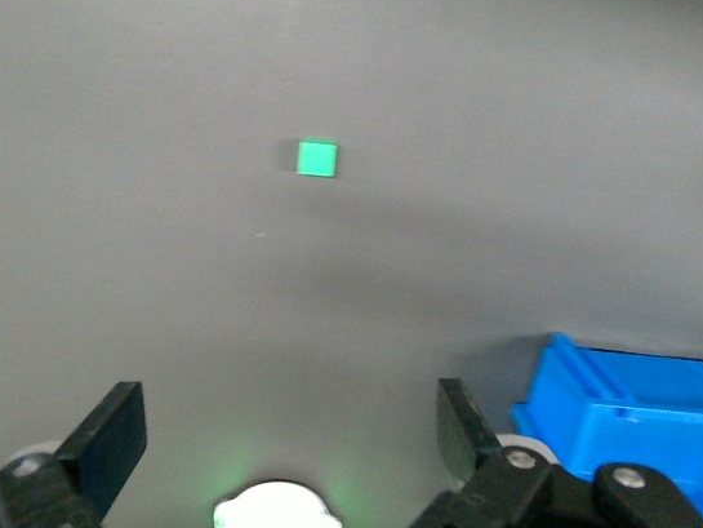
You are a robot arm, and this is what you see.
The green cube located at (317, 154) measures 41 mm across.
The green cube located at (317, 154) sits 546 mm from the camera.
